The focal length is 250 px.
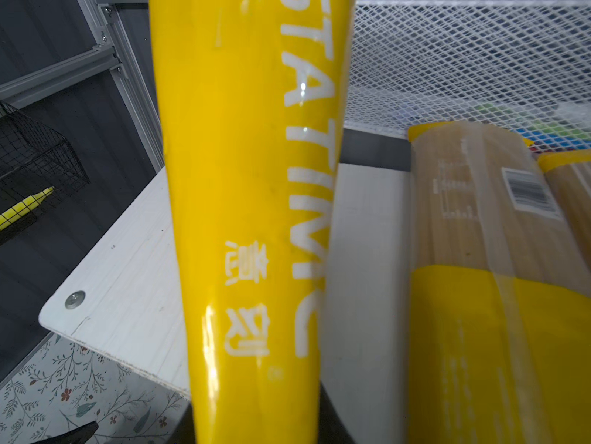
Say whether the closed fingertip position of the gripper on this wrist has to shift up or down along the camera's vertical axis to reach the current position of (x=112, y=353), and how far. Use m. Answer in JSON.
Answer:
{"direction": "down", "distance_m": 0.025}

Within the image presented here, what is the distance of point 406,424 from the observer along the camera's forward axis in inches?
4.85

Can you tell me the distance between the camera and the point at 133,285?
0.161 metres

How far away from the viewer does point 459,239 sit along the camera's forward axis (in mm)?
158

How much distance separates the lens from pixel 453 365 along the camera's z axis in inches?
4.69

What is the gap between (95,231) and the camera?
544mm

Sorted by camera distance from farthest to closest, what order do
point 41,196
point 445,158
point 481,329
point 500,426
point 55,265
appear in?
point 55,265 > point 41,196 > point 445,158 > point 481,329 > point 500,426

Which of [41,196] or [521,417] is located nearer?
[521,417]

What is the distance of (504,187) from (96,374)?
2.066 feet

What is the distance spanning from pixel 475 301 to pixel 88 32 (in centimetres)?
68.2

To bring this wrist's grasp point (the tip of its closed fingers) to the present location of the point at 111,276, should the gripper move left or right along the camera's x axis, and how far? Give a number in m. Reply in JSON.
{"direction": "left", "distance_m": 0.119}

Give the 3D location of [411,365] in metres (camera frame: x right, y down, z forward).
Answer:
(0.054, 0.065, 0.130)

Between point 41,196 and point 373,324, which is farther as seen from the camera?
point 41,196

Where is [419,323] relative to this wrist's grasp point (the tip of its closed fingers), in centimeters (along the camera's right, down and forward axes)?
(7.6, -0.1, 4.2)

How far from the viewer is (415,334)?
0.443 feet

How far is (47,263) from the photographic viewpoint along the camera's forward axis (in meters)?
0.465

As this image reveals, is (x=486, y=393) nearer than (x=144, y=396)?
Yes

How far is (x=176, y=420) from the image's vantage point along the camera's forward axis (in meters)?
0.390

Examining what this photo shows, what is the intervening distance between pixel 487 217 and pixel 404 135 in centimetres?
12.5

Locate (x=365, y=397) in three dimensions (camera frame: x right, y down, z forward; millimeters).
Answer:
(33, 80, 128)

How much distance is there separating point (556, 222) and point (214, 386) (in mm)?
205

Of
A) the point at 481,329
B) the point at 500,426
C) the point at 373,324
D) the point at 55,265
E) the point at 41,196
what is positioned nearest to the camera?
the point at 500,426

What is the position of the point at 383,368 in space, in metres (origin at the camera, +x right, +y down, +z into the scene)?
(0.044, 0.070, 0.137)

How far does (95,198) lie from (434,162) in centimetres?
65.5

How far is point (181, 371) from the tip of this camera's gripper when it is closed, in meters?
0.069

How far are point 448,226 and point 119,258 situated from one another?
227 mm

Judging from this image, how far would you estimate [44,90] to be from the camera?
0.367 metres
